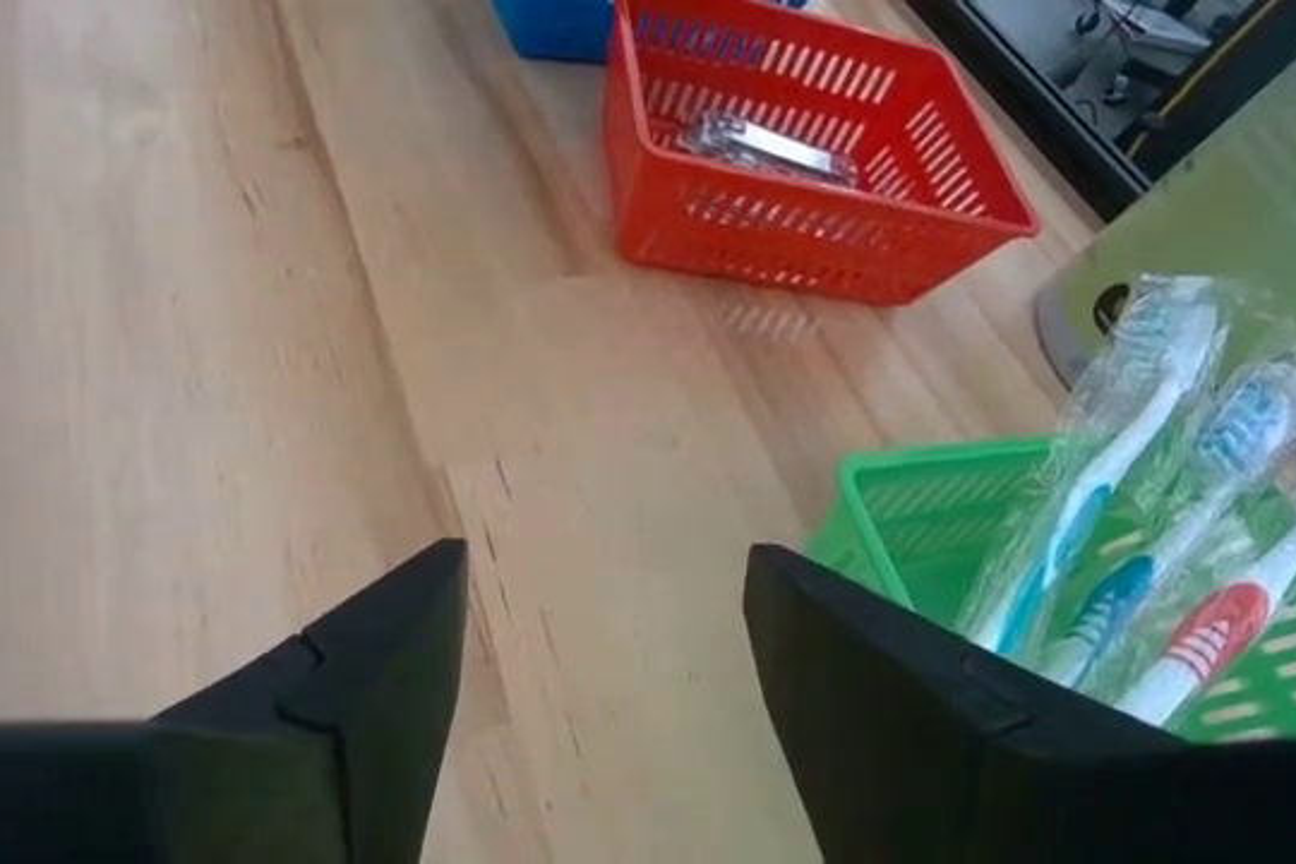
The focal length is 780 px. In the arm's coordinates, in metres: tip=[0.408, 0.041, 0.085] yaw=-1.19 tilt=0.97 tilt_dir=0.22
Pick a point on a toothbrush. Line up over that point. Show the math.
Toothbrush: at (1220, 627)
Where the gripper would land: (498, 731)
Offset right in the image ≈ 0.182 m
Offset up in the image ≈ 0.025 m
Image right, in the arm's axes = (cos(yaw), sin(yaw)) = (cos(-1.19), sin(-1.19)) = (0.372, -0.928)
Image up, in the arm's axes = (-sin(yaw), cos(yaw)) = (0.928, 0.372)
Move = offset right · image right + offset up · image up = 0.182 · (0.372, -0.928) + 0.025 · (0.928, 0.372) = (0.091, -0.160) m
Target = tip + move = (0.408, 0.041) + (0.091, -0.160) = (0.499, -0.119) m
Distance to move = √(0.091² + (-0.160)²) = 0.184 m
Lined up before the move (within 0.02 m)? 0.184 ≥ 0.02, so no
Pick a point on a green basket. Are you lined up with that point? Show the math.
Green basket: at (910, 531)
Where the gripper would land: (498, 731)
Offset right in the image ≈ 0.114 m
Offset up in the image ≈ 0.056 m
Image right, in the arm's axes = (cos(yaw), sin(yaw)) = (cos(-1.19), sin(-1.19)) = (0.372, -0.928)
Image up, in the arm's axes = (-sin(yaw), cos(yaw)) = (0.928, 0.372)
Move = offset right · image right + offset up · image up = 0.114 · (0.372, -0.928) + 0.056 · (0.928, 0.372) = (0.094, -0.085) m
Target = tip + move = (0.408, 0.041) + (0.094, -0.085) = (0.502, -0.044) m
Distance to move = √(0.094² + (-0.085)²) = 0.127 m
Lined up (within 0.02 m)? 0.127 ≥ 0.02, so no
